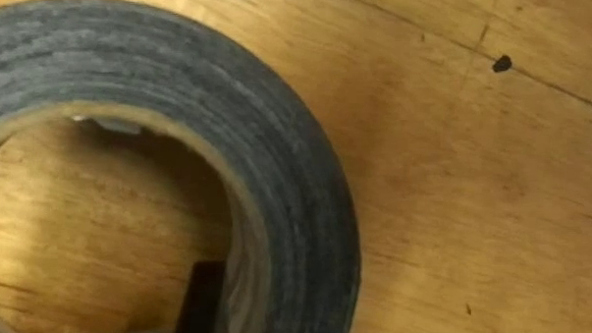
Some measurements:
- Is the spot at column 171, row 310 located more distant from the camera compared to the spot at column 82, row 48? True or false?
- true
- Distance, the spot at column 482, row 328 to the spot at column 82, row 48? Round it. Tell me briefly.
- roughly 0.16 meters
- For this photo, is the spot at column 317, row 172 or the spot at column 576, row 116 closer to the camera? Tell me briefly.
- The spot at column 317, row 172, I think.
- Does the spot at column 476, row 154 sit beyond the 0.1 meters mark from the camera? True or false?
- true
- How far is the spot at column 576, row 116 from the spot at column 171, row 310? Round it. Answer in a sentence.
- That's roughly 0.15 meters.
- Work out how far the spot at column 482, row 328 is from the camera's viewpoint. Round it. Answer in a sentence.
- Its depth is about 0.24 meters.
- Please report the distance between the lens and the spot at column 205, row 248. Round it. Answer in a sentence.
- I'd say 0.22 meters.
